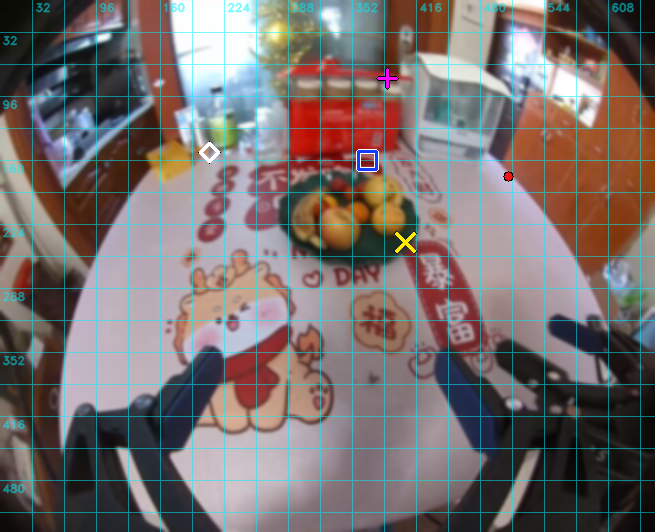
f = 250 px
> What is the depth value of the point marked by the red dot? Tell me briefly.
59.9 cm, roughly.
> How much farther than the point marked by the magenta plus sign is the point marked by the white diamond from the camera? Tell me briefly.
14.3 cm, approximately.
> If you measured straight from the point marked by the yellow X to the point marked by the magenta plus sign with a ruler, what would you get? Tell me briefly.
Looks like 42.4 cm.
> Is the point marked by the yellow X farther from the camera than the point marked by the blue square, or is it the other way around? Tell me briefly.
The point marked by the blue square sits farther back.
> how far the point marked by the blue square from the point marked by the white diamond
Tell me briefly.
About 43.4 cm, straight-line.
